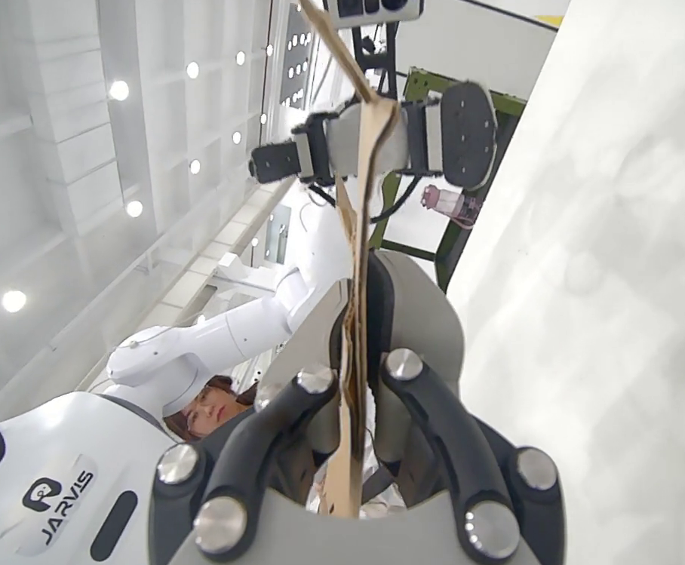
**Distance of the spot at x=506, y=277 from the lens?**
It's roughly 47.0 cm from the lens.

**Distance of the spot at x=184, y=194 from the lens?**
It's roughly 586.4 cm from the lens.

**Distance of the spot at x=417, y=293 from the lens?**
It's roughly 10.5 cm from the lens.

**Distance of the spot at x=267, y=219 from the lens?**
It's roughly 671.5 cm from the lens.

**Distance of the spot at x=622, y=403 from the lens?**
It's roughly 23.7 cm from the lens.

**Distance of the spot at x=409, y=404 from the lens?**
It's roughly 8.0 cm from the lens.

